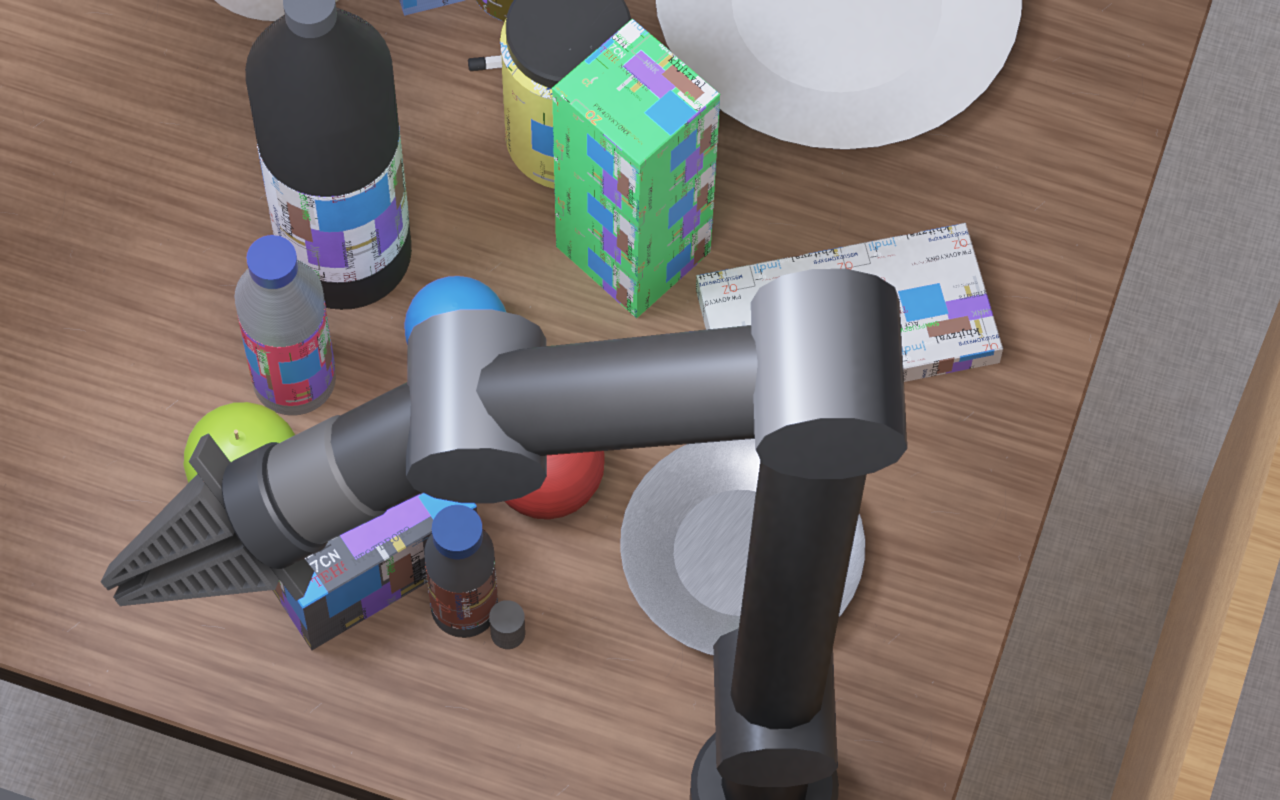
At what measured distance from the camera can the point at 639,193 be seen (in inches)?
83.67

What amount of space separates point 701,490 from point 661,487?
0.087 feet

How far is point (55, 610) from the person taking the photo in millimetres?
2192

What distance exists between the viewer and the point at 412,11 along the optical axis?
2373mm

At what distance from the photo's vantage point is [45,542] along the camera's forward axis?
2.211 metres

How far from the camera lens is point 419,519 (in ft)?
7.022

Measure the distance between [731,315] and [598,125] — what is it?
0.208m

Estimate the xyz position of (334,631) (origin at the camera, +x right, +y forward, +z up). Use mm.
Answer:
(-190, 2177, -144)

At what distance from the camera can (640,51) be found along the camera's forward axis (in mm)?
2124

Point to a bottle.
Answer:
(460, 572)

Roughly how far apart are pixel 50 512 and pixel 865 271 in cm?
54.5

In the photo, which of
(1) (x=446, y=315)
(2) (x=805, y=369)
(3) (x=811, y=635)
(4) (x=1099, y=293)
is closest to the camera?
(2) (x=805, y=369)

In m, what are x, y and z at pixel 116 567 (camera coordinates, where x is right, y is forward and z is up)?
(-0.267, 1.788, -0.085)

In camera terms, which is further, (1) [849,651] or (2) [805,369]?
(1) [849,651]

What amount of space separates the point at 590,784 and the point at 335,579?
201 mm

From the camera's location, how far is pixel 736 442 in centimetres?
222.7

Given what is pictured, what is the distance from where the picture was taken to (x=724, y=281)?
2269mm
